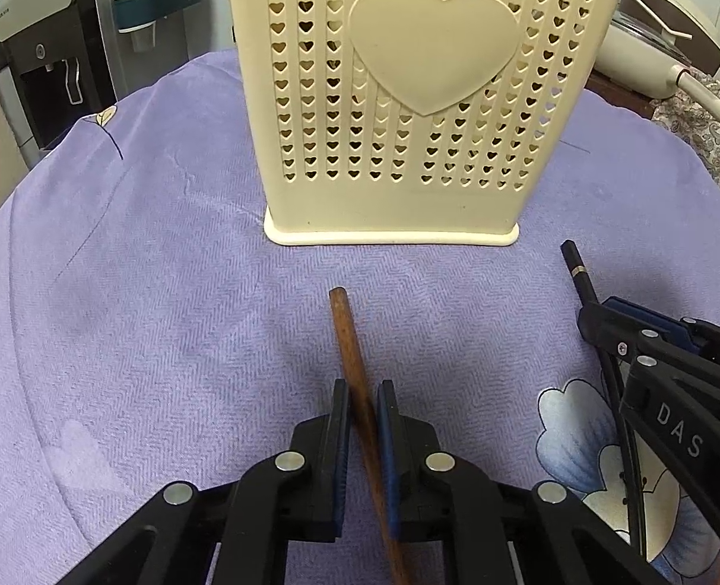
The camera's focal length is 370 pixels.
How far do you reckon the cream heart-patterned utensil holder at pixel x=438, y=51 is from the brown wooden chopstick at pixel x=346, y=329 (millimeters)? Around 108 millimeters.
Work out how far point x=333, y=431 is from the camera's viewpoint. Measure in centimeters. Around 9.3 centimeters.
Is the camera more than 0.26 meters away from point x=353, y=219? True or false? False.
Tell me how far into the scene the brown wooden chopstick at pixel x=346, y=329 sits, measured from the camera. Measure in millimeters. Around 142 millimeters.
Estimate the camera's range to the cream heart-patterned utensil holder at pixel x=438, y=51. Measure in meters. Around 0.098 meters.
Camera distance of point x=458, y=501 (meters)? Around 0.065 meters.
